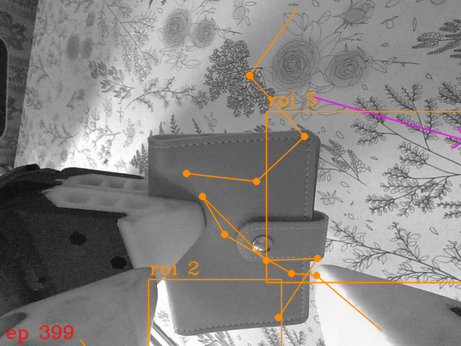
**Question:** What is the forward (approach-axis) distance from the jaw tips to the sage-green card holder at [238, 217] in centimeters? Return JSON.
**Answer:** {"answer_cm": 4.1}

